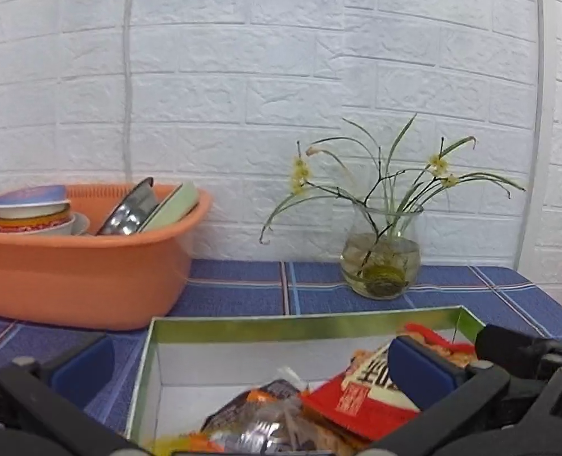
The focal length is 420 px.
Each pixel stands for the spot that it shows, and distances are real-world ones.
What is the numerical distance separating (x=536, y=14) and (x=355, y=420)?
27.12 inches

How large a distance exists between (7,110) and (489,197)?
0.794 m

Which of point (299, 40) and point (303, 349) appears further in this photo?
point (299, 40)

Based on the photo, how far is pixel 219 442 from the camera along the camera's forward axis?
0.182 meters

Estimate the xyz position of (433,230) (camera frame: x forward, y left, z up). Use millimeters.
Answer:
(637, -242, -3)

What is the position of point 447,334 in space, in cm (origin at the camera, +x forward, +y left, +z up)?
(35.6, -15.3, -9.7)

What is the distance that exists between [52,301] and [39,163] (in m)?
0.313

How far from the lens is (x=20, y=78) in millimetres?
545

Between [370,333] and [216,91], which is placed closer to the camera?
[370,333]

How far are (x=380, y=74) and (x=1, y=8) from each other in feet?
2.017

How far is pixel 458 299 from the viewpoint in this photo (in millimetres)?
532

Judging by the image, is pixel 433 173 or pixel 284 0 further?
pixel 284 0

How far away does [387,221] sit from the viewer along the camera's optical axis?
52.3cm

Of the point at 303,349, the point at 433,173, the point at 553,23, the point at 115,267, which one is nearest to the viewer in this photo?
the point at 303,349

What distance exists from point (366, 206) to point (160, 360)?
317 millimetres

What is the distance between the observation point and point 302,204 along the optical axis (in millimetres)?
620

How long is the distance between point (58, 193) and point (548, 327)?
638mm

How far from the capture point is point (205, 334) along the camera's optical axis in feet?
1.046

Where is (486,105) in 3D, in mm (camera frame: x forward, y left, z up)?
(584, -322, 192)

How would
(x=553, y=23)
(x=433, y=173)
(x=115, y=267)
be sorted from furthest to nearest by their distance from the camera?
(x=553, y=23), (x=433, y=173), (x=115, y=267)

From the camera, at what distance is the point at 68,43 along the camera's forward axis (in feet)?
1.760

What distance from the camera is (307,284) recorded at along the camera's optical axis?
0.567 meters

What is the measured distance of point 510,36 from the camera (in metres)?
0.552
